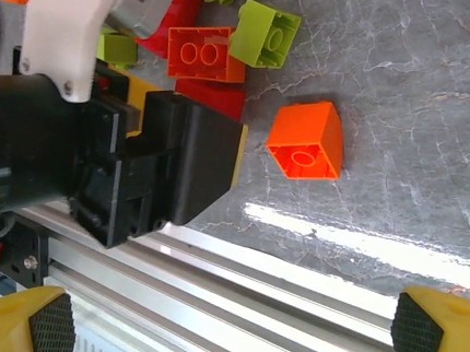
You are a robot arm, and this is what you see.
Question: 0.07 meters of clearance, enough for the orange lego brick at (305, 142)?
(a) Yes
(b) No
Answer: a

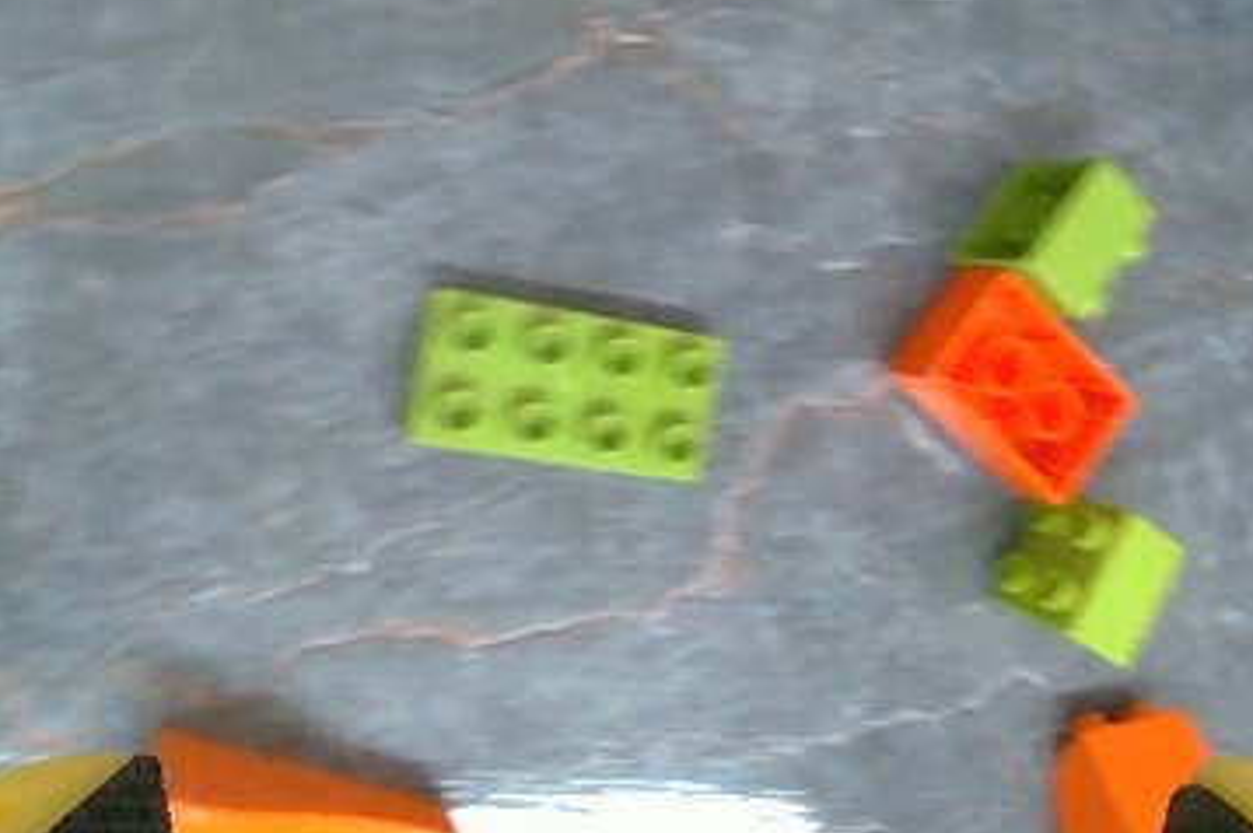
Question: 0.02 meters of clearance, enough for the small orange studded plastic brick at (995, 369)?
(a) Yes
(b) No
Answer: b

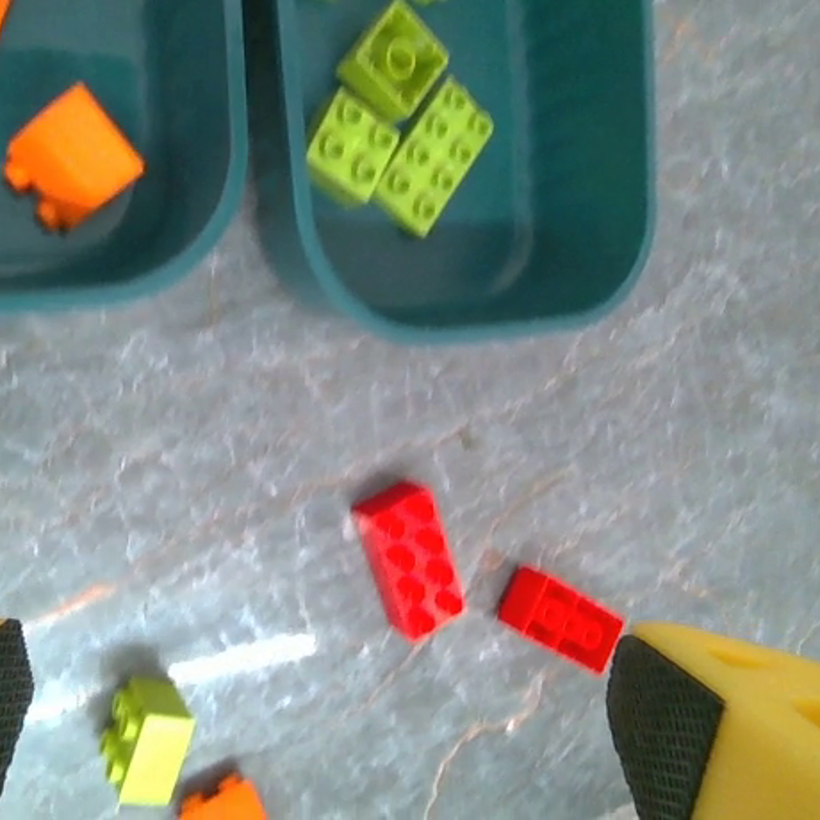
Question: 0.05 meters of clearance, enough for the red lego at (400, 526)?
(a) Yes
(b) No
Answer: a

